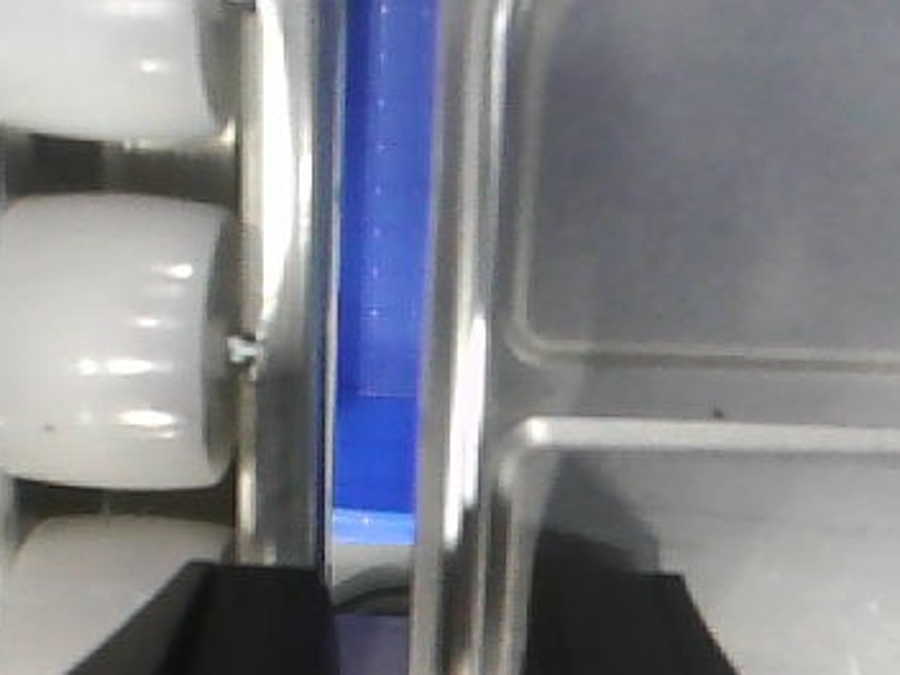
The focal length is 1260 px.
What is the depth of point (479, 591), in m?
0.122
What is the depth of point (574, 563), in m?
0.121
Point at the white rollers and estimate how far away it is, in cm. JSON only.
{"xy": [103, 343], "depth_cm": 12.3}
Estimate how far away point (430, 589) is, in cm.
12.2
